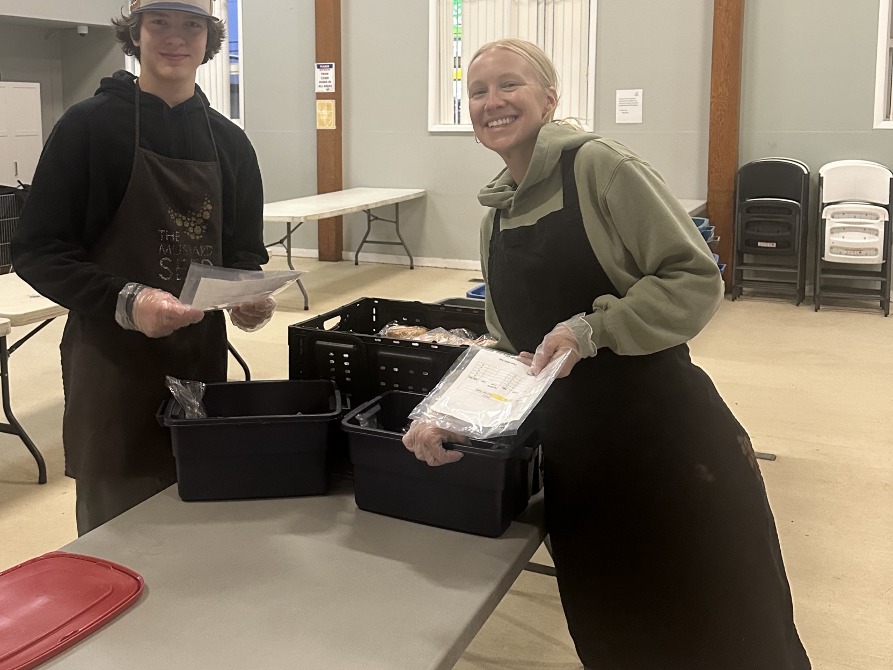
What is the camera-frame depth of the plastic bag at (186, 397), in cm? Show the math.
Edges: (186, 380), (186, 418)
Physical size across the view ≈ 7.4 cm
Apparent size = 418 - 380 = 38 px
Focal length ≈ 890 px
Distance = focal length * physical size / apparent size = 890 * 7.4 / 38 = 173.3 cm
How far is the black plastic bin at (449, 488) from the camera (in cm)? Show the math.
Edges: (342, 430), (542, 476)
Physical size across the view ≈ 33.9 cm
Apparent size = sqrt((542 - 342)^2 + (476 - 430)^2) = 205 px
Distance = focal length * physical size / apparent size = 890 * 33.9 / 205 = 147.2 cm
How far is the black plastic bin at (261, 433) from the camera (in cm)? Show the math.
Edges: (157, 419), (344, 411)
Physical size across the view ≈ 33.0 cm
Apparent size = sqrt((344 - 157)^2 + (419 - 411)^2) = 187 px
Distance = focal length * physical size / apparent size = 890 * 33.0 / 187 = 157.1 cm
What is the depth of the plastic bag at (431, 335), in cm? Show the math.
Edges: (379, 331), (496, 340)
Physical size across the view ≈ 28.2 cm
Apparent size = sqrt((496 - 379)^2 + (340 - 331)^2) = 117 px
Distance = focal length * physical size / apparent size = 890 * 28.2 / 117 = 214.5 cm
